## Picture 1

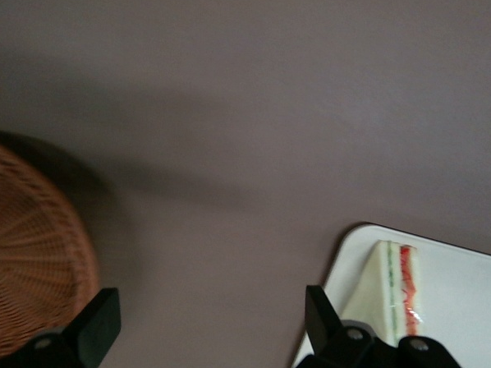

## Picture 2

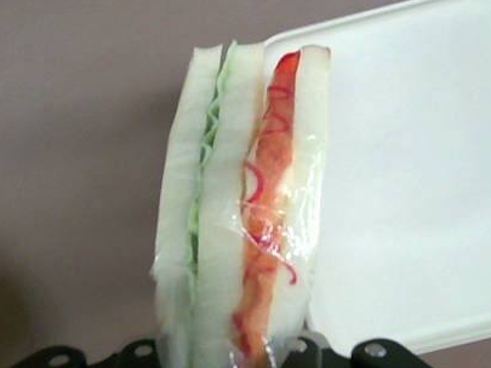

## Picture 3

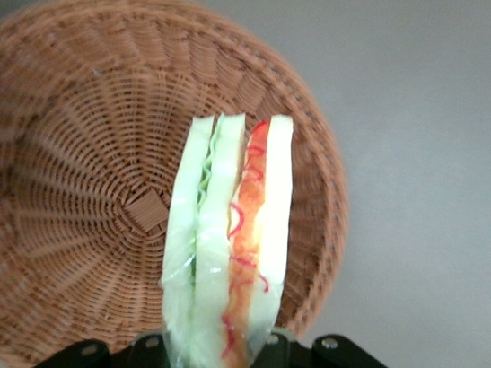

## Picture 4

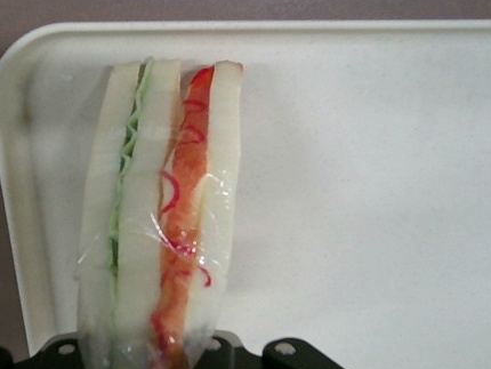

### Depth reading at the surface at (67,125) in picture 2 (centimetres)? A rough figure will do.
34 cm

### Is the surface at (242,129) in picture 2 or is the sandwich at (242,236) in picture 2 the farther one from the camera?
The surface at (242,129) in picture 2

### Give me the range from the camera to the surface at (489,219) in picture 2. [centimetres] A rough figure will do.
34 cm

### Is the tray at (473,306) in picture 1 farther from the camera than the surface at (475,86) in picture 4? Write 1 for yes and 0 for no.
1

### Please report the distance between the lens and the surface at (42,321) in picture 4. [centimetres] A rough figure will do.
21 cm

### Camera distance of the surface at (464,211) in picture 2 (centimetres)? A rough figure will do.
34 cm

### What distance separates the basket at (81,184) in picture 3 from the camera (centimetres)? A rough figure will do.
28 cm

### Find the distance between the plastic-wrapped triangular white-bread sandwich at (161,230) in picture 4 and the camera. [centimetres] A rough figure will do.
14 cm

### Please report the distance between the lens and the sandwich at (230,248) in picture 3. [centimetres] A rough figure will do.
13 cm

